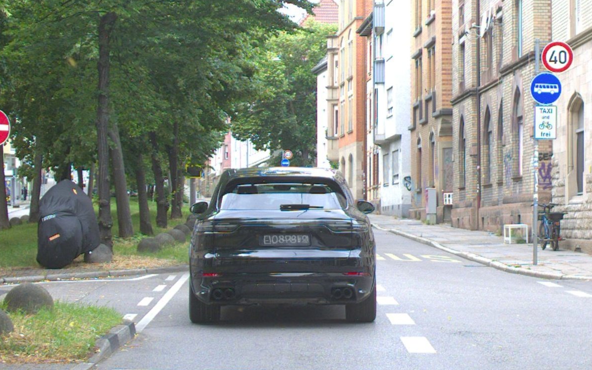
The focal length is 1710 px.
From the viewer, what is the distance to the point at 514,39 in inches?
2075

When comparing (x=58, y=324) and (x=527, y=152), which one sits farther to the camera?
(x=527, y=152)

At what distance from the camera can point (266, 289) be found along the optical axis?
55.3ft

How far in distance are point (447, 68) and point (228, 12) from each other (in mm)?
38502

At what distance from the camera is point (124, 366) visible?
13836 mm

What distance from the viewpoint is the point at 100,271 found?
27995mm

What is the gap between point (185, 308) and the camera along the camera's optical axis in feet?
67.1

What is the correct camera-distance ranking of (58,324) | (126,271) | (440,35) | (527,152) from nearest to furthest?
(58,324), (126,271), (527,152), (440,35)

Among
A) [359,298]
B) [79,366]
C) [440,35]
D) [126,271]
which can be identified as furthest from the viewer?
[440,35]

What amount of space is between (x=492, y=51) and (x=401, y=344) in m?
41.3

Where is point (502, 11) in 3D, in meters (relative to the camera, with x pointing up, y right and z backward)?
(5.52, 6.61, -54.54)

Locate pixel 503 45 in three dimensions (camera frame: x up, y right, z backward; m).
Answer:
(4.54, 6.77, -55.58)

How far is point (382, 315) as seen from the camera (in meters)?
17.6

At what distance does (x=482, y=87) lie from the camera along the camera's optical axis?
190 ft

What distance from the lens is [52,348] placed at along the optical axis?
45.8ft

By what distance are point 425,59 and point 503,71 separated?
77.4 ft

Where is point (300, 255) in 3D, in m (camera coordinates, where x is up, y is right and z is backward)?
(-0.69, 0.05, -16.86)

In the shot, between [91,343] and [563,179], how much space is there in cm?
3158

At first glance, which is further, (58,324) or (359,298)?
(359,298)

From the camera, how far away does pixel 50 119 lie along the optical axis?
43.2 metres

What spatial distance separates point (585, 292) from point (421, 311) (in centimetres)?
581

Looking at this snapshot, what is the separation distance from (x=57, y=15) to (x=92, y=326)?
18833mm

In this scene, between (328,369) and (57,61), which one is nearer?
(328,369)
